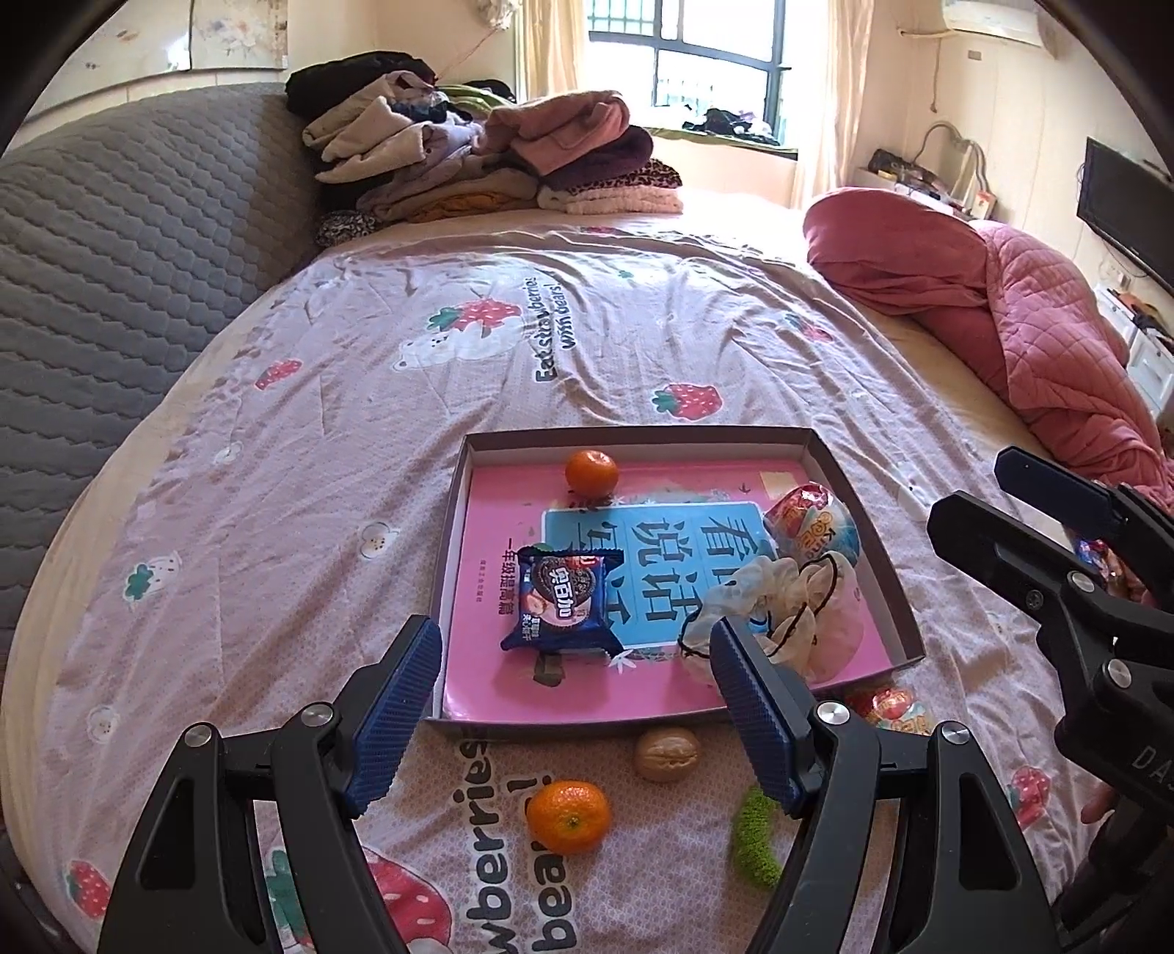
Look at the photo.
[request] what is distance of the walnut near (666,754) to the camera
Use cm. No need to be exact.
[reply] Close to 19 centimetres.
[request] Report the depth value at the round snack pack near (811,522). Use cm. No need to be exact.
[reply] Around 26 centimetres.
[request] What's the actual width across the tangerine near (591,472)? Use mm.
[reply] roughly 39 millimetres
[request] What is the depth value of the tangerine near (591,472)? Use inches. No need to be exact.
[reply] 13 inches or so.
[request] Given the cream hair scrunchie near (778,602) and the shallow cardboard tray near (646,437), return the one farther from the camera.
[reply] My answer is the shallow cardboard tray.
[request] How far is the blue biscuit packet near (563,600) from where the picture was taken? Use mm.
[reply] Around 255 millimetres.
